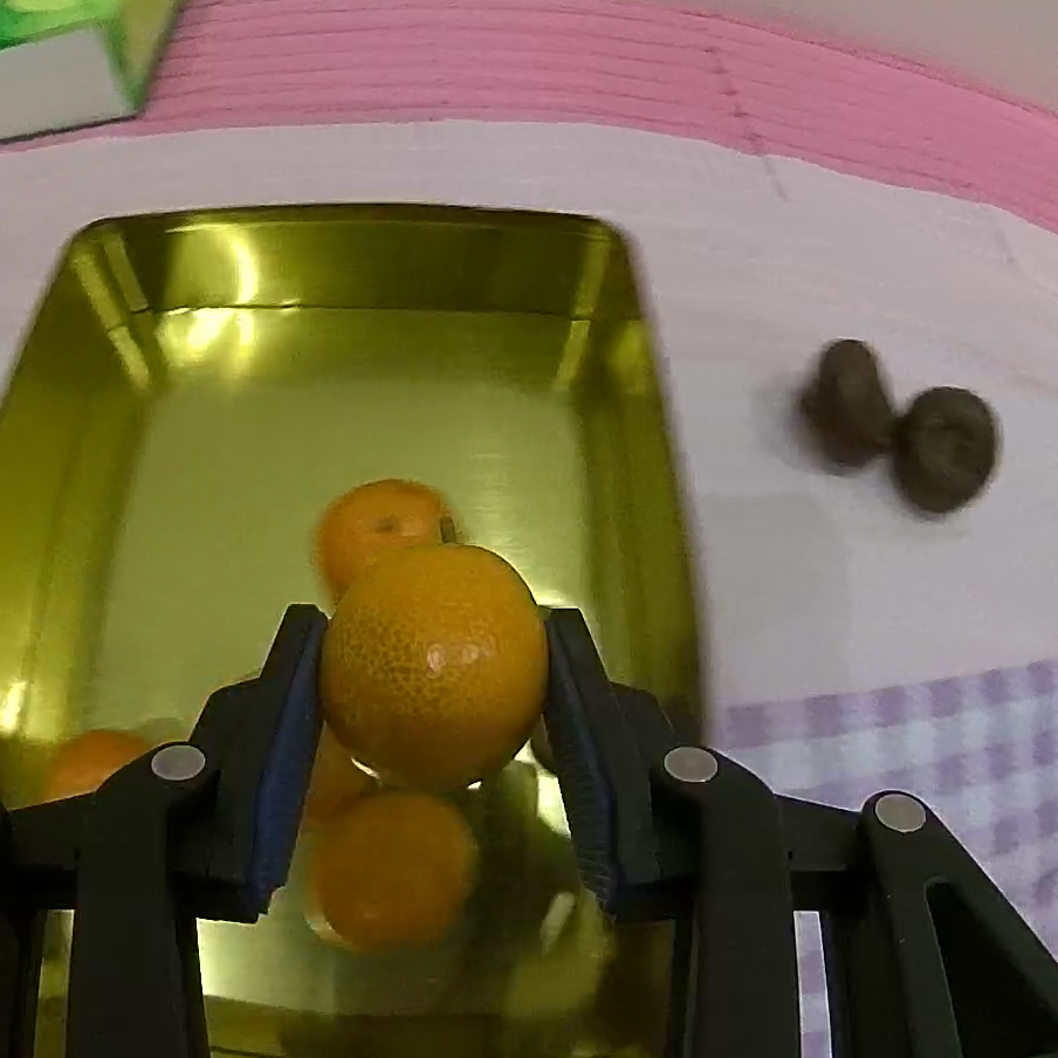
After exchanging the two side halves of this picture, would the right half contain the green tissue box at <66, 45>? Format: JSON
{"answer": "yes"}
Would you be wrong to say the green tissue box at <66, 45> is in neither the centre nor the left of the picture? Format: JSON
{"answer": "yes"}
